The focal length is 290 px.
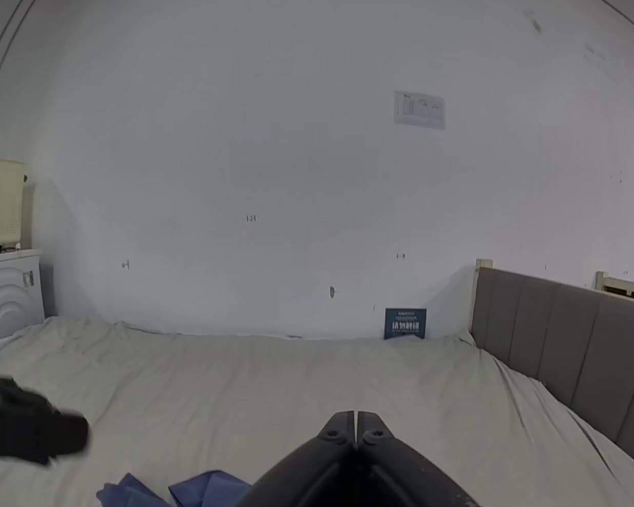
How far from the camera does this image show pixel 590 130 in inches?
41.24

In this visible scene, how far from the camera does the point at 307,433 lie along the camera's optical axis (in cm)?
50.1

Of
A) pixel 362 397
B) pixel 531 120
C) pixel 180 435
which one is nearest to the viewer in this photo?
pixel 180 435

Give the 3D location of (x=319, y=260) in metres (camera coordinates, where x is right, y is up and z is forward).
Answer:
(0.009, -0.028, 1.173)

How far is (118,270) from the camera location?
1230mm

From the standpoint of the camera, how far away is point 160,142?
1.196 meters

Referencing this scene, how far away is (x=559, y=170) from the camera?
3.548 ft

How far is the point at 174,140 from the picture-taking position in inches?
46.90

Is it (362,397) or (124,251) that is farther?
(124,251)

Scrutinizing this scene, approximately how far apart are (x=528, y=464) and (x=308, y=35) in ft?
5.451

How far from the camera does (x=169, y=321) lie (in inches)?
47.87

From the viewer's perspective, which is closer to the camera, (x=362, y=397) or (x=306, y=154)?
(x=362, y=397)

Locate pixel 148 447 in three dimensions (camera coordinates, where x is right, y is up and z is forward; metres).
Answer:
(-0.333, -0.343, 0.411)

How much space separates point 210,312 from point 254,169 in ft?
2.049

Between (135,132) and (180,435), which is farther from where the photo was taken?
(135,132)

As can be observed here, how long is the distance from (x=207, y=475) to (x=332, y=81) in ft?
4.480

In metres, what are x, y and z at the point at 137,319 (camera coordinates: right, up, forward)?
(-0.872, -0.287, 1.228)

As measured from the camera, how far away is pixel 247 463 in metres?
0.408

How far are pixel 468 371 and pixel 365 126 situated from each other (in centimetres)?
100.3

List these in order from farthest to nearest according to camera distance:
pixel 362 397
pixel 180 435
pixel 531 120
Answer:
pixel 531 120 → pixel 362 397 → pixel 180 435

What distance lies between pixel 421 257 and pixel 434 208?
0.214m

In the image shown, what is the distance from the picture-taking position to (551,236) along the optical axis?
110.0cm

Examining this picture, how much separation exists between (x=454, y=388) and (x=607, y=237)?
1406mm
